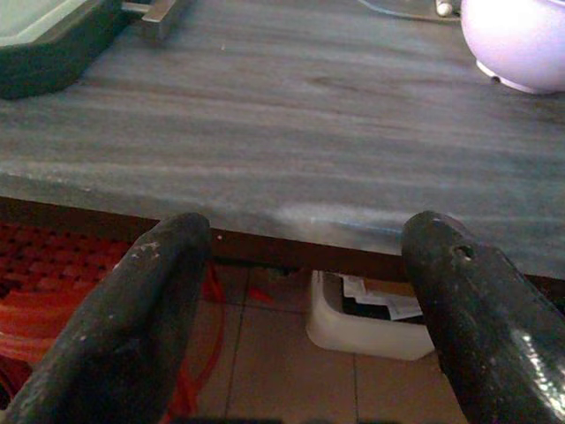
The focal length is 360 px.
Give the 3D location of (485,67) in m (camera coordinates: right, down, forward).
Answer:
(0.144, -0.104, 0.255)

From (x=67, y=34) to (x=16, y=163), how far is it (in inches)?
3.22

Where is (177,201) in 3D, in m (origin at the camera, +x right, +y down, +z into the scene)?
(-0.042, -0.004, 0.141)

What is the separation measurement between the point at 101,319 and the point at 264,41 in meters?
0.22

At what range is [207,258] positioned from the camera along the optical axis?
0.316ft

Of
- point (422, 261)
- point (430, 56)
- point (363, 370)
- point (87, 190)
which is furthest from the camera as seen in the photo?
point (363, 370)

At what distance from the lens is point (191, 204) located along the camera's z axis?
14.1cm

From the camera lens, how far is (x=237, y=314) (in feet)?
2.73

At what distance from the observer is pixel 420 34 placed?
0.969ft

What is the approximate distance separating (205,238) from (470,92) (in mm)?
220

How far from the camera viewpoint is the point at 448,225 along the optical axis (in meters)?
0.09

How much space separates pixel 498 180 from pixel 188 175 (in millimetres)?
147

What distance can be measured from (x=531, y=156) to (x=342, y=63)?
126 millimetres

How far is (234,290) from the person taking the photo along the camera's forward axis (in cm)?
86.1

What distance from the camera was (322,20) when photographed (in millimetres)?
280

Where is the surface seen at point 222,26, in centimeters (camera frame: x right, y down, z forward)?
(-4.3, -12.7, 24.4)

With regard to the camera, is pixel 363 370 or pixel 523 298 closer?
pixel 523 298

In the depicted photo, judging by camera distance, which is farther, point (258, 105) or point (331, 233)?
point (258, 105)

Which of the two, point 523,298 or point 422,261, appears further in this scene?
point 422,261

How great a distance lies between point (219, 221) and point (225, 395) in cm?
71.1

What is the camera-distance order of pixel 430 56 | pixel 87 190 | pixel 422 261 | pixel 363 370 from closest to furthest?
pixel 422 261 < pixel 87 190 < pixel 430 56 < pixel 363 370

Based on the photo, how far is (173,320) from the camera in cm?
6.9

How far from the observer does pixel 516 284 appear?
0.208 feet
